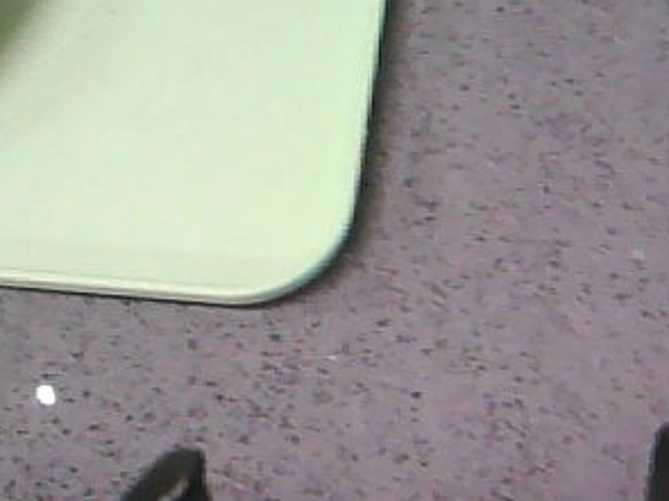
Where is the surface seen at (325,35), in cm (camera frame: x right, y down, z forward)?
(-0.3, -7.4, 38.2)

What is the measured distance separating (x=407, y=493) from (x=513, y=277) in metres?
0.07

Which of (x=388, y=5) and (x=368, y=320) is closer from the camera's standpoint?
(x=368, y=320)

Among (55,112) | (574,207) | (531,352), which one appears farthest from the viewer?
(55,112)

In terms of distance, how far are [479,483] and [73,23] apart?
0.698 ft

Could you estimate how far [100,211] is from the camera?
357 mm

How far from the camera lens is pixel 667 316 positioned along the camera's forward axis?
32.3cm

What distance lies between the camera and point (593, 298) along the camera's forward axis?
328 millimetres

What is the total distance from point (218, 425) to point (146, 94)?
120mm

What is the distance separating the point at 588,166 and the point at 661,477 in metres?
0.26

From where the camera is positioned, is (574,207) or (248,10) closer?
(574,207)

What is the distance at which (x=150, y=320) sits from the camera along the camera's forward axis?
1.113ft

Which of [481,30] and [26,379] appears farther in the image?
[481,30]

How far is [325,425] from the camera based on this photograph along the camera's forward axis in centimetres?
31.8

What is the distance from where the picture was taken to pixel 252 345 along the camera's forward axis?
1.090 ft

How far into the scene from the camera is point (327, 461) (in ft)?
1.03

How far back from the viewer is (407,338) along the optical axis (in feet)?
1.08

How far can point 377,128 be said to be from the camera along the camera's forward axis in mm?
365

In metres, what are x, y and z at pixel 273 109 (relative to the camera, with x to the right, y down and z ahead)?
(-0.020, -0.046, 0.369)

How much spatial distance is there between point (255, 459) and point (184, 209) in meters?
0.08

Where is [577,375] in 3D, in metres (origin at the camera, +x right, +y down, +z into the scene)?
(0.070, 0.036, 0.317)

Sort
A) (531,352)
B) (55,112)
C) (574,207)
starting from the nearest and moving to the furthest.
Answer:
(531,352), (574,207), (55,112)
